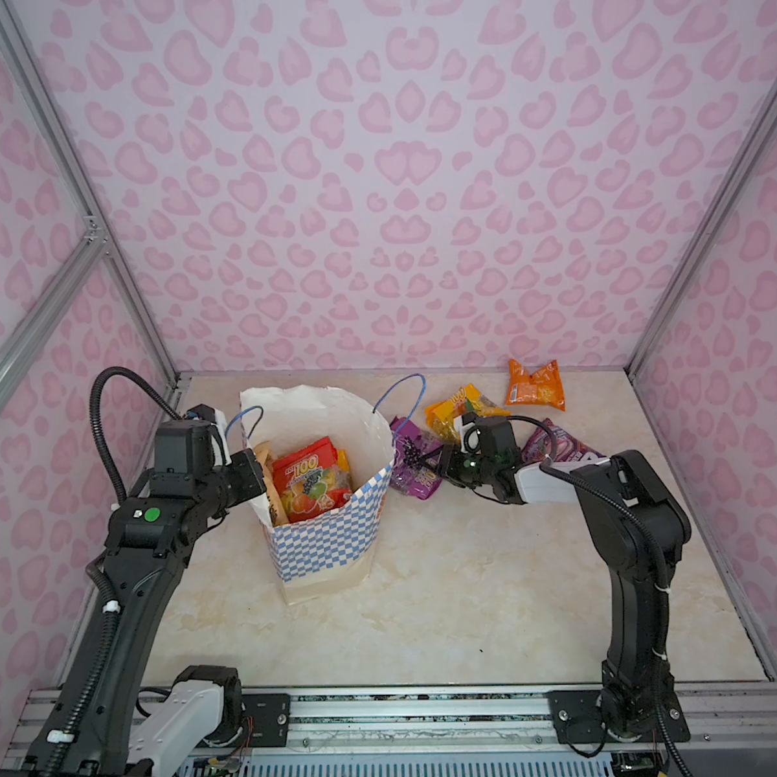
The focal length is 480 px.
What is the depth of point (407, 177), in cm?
90.6
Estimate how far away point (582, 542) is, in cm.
93.9
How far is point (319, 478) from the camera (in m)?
0.855
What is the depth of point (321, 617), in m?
0.847
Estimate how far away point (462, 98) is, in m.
0.814
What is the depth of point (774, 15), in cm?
72.7
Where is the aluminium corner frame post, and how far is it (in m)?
(41, 94), 0.757 m
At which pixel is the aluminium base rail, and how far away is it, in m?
(337, 723), 0.756 m
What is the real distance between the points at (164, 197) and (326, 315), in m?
0.401
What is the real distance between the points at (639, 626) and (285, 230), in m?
0.898
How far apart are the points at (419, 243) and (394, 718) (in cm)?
86.8
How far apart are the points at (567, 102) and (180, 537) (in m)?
0.897
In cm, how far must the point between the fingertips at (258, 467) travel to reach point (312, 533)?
13.6
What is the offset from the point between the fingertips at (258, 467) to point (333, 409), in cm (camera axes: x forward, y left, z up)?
11.5, -10.7, 9.2
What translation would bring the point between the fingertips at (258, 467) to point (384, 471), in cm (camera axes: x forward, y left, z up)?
-2.2, -19.8, -0.4
